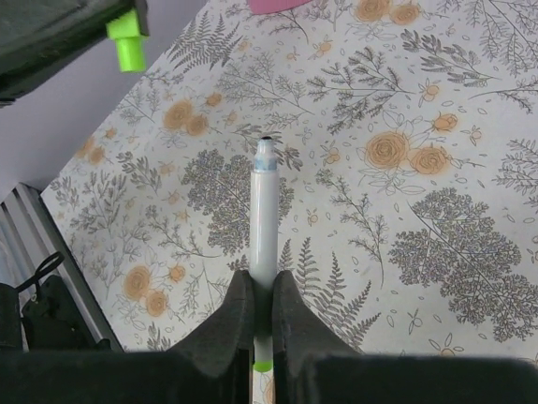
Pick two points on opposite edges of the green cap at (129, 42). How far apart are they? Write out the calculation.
True span ≈ 1.1 cm
Edge pixels: (116, 47), (144, 38)
Span in pixels = √((144 - 116)² + (47 - 38)²) = 29 px
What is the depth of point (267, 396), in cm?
10.7
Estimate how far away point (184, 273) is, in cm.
43.4
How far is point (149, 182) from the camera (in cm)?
50.6
